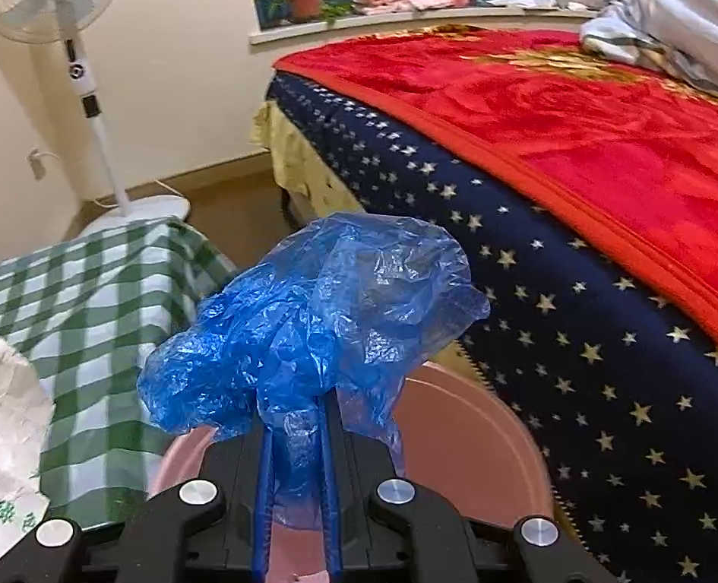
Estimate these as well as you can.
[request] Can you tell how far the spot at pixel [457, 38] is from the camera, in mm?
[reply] About 934 millimetres.
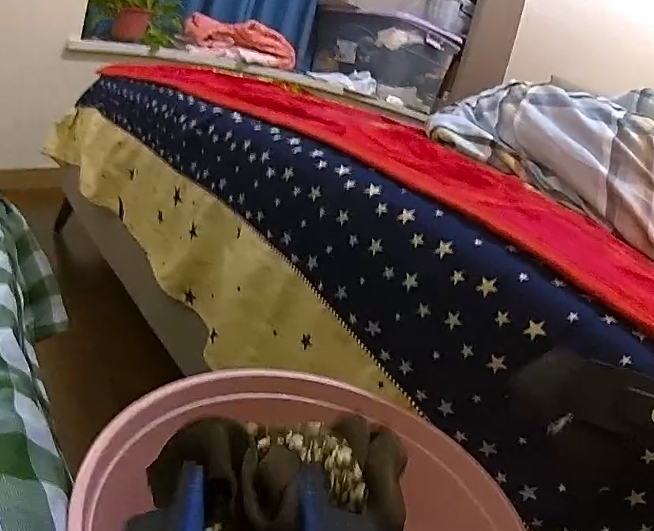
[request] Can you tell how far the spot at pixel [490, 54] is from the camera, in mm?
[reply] About 2419 millimetres.
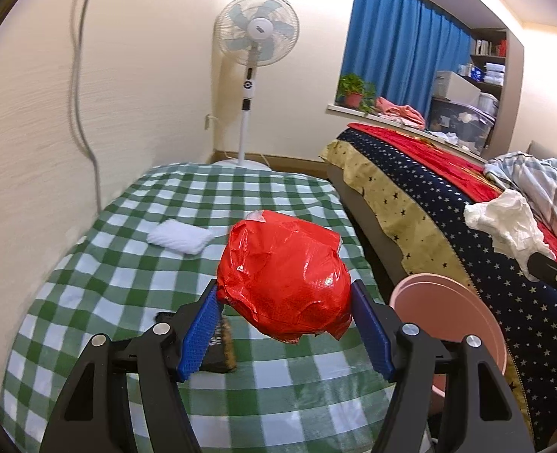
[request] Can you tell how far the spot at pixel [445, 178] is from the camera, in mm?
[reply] About 457 millimetres.
